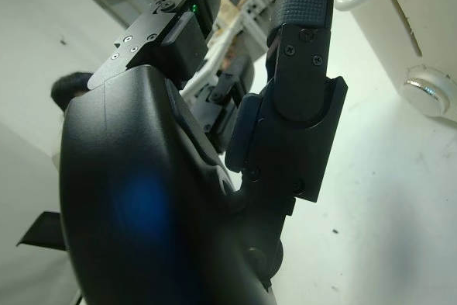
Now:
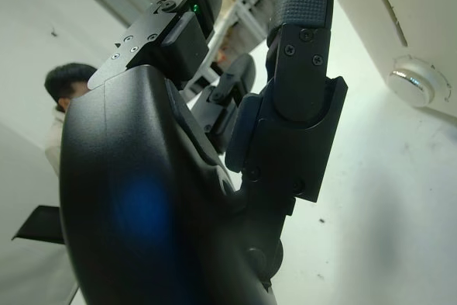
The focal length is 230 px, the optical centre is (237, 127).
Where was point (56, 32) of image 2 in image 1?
[65, 41]
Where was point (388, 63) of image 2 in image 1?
[402, 73]
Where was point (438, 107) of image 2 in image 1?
[453, 117]
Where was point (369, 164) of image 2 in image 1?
[382, 173]
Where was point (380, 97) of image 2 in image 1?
[391, 106]
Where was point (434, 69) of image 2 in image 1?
[449, 79]
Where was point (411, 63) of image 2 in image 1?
[426, 72]
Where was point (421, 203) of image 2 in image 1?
[438, 214]
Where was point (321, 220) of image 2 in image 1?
[335, 231]
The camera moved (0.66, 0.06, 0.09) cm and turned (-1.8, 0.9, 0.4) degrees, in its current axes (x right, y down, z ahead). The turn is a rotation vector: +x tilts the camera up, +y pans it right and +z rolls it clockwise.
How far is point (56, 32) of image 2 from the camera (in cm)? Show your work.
Same point in image 1: (65, 41)
Lens distortion: small
Corrected for the turn = (65, 41) rotated by (1.8, -0.9, -0.4) degrees = (56, 33)
Shift in y = 33 − 32 = 1 px, too small to triangulate
Depth ≈ 171.9 cm
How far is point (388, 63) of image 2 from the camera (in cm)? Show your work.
Same point in image 1: (402, 73)
Lens distortion: small
Corrected for the turn = (402, 73) rotated by (1.8, -0.9, -0.4) degrees = (397, 65)
Shift in x = 397 − 388 = 9 px, too small to triangulate
Depth ≈ 15.7 cm
